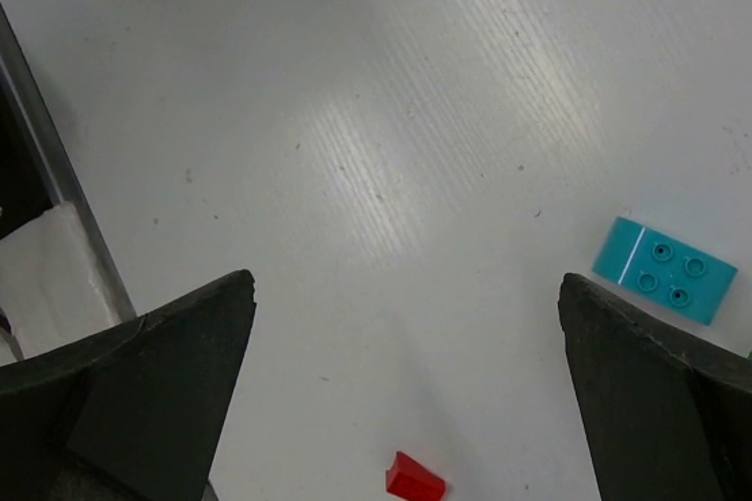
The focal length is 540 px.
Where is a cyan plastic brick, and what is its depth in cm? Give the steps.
Pixel: (640, 258)
Opposite edges: (650, 298), (677, 242)
Span in the image = sqrt((677 - 650)**2 + (298 - 242)**2) = 62 px
Real span ~ 3.0 cm
Distance = focal length * real span / span in the image = 540 * 3.0 / 62 = 26.1 cm
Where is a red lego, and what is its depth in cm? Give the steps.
Pixel: (410, 479)
Opposite edges: (389, 469), (442, 497)
Span in the image = sqrt((442 - 389)**2 + (497 - 469)**2) = 60 px
Real span ~ 3.4 cm
Distance = focal length * real span / span in the image = 540 * 3.4 / 60 = 30.6 cm
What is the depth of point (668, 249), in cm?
25.2
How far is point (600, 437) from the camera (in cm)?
11.4
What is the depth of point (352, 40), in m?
0.33
